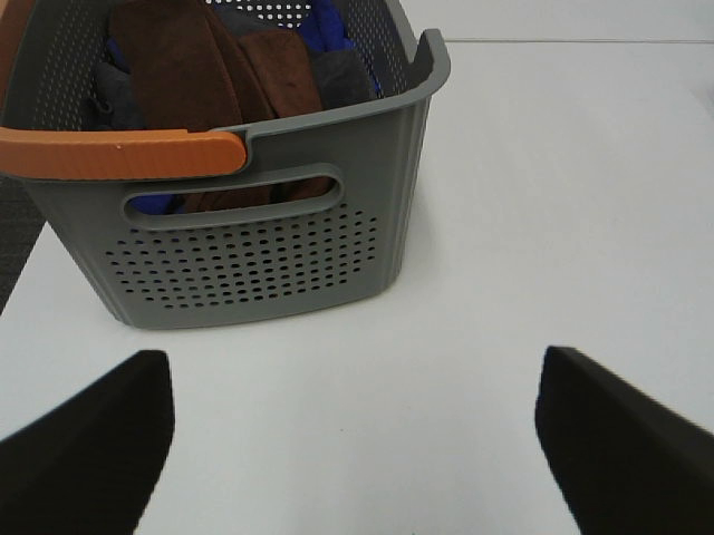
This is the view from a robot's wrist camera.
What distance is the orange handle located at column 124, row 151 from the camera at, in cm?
26.2
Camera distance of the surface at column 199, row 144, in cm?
26.4
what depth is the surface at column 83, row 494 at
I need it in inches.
3.3
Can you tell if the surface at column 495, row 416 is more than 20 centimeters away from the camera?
yes
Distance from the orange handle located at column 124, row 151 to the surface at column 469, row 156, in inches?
14.6
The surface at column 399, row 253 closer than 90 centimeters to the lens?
yes
